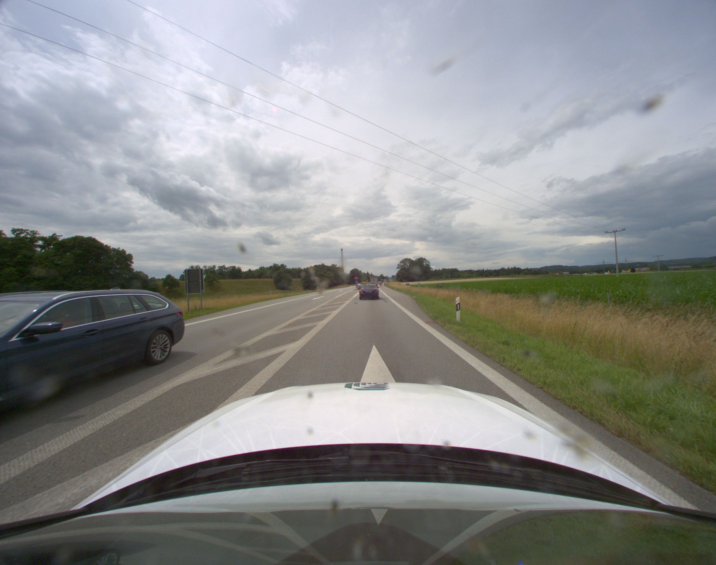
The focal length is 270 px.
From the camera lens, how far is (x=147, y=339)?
4990mm

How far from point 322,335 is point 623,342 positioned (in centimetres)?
674

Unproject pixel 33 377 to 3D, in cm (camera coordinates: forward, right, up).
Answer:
(324, -398, -115)

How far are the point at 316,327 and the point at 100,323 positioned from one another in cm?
562

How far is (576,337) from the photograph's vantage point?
6.63 m

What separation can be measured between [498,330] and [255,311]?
13088 millimetres

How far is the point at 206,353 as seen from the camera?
5.97 meters

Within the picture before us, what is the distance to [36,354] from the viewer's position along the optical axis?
3302mm

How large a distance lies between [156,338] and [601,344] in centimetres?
926

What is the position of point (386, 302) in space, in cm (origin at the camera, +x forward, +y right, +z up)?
(2028, 175, -161)

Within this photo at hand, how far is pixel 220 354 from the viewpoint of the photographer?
5782 mm

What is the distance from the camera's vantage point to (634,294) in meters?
13.3

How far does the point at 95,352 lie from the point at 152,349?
1.15 m

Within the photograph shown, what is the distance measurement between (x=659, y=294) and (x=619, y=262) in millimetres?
66050

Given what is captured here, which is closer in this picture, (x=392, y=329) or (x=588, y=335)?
(x=588, y=335)

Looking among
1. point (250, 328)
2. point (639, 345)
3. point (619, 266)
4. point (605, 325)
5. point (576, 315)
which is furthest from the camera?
point (619, 266)

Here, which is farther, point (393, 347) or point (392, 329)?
point (392, 329)

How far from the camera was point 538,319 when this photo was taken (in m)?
8.04

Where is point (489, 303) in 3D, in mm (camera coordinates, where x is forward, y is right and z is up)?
(15562, 7330, -1309)

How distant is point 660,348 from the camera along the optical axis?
489cm

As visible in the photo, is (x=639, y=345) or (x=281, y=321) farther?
(x=281, y=321)

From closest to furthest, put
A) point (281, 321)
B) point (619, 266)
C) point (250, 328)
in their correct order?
point (250, 328)
point (281, 321)
point (619, 266)

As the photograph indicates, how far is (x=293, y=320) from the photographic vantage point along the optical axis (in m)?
11.2
